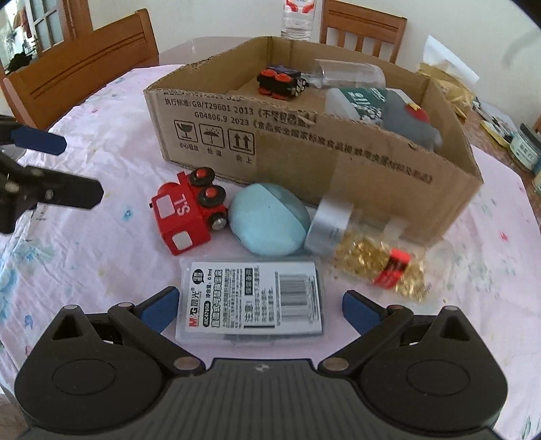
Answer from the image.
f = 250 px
1. In the image, does the red toy car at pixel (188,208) appear up or down from the cardboard box at pixel (209,113)? Answer in JSON.
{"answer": "down"}
2. Quick check: is the red toy car too wide for fingers that open to 30 mm? Answer in JSON.
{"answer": true}
3. Horizontal centring check: should the red toy car move left or right, with the camera held still? Answer in JSON.
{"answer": "right"}
